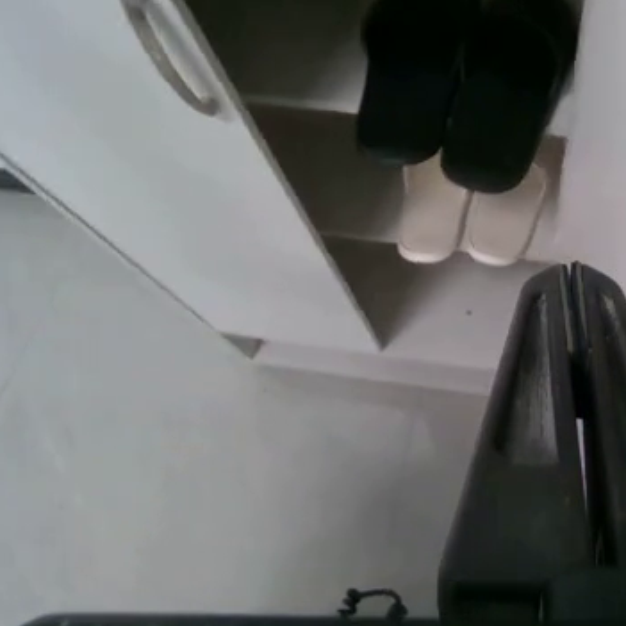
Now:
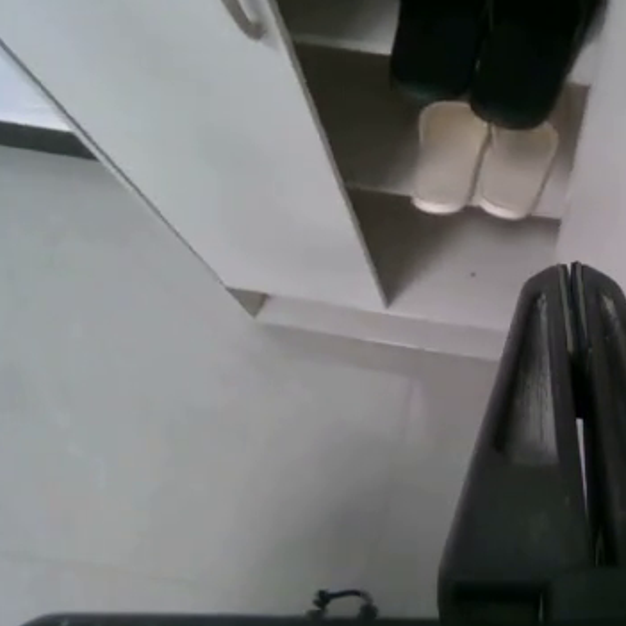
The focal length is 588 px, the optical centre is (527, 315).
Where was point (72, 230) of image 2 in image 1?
[69, 276]
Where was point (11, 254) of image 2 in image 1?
[9, 302]
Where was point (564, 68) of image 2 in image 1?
[542, 122]
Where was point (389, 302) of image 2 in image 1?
[384, 345]
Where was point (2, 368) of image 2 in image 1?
[1, 420]
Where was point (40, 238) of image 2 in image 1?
[37, 285]
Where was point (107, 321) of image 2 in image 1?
[105, 369]
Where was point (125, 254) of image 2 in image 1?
[122, 298]
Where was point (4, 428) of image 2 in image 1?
[3, 482]
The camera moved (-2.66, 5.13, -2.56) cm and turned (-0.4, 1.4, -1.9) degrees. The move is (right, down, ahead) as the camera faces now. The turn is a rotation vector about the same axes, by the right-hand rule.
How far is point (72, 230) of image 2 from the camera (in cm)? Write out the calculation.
Match in image 1: (69, 276)
Lens distortion: small
Without the rotation = (69, 276) rotated by (0.4, -1.4, 1.9) degrees = (47, 255)
Disparity in x = 47 - 72 = -25 px
Pixels from centre = 47 - 527 = -480 px
Depth = (focal length * move right - pixels from centre * move ahead) / disparity = (588 * (-2.66) - (-480) * (-2.56)) / (-25) = (-1564.08 - 1228.8) / (-25) = -2792.88 / (-25) = 111.7 cm
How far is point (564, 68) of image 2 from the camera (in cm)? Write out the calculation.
Match in image 1: (542, 122)
Lens distortion: small
Without the rotation = (542, 122) rotated by (0.4, -1.4, 1.9) degrees = (534, 118)
Disparity in y = 118 - 68 = 50 px
Pixels from centre = 118 - 315 = -197 px
Depth = (focal length * move down - pixels from centre * move ahead) / disparity = (588 * 5.13 - (-197) * (-2.56)) / 50 = (3016.44 - 504.32) / 50 = 2512.12 / 50 = 50.2 cm
